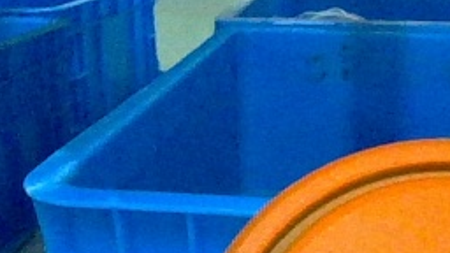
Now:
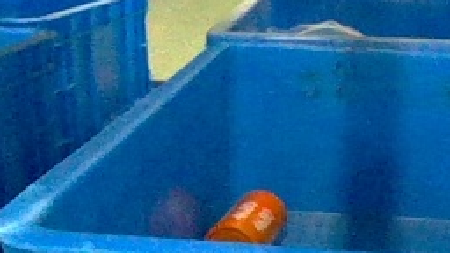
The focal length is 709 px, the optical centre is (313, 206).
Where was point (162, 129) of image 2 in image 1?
[176, 106]
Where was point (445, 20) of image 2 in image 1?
[449, 6]
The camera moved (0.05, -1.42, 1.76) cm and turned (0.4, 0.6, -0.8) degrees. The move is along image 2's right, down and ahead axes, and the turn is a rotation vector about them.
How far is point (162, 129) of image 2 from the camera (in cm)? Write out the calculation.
Same point in image 1: (176, 106)
Lens distortion: small
Without the rotation = (176, 106) rotated by (-0.4, -0.6, 0.8) degrees = (170, 109)
Disparity in y = 109 − 129 = -20 px
Pixels from centre = 109 − 206 = -97 px
Depth = (focal length × move down − pixels from centre × move ahead) ÷ disparity = (709 × (-1.42) − (-97) × 1.76) ÷ (-20) = (-1006.78 − (-170.72)) ÷ (-20) = -836.06 ÷ (-20) = 41.8 cm
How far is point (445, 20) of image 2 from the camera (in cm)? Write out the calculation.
Same point in image 1: (449, 6)
Lens distortion: small
Without the rotation = (449, 6) rotated by (-0.4, -0.6, 0.8) degrees = (444, 14)
Disparity in y = 14 − 20 = -6 px, too small to triangulate
Depth ≈ 104.1 cm
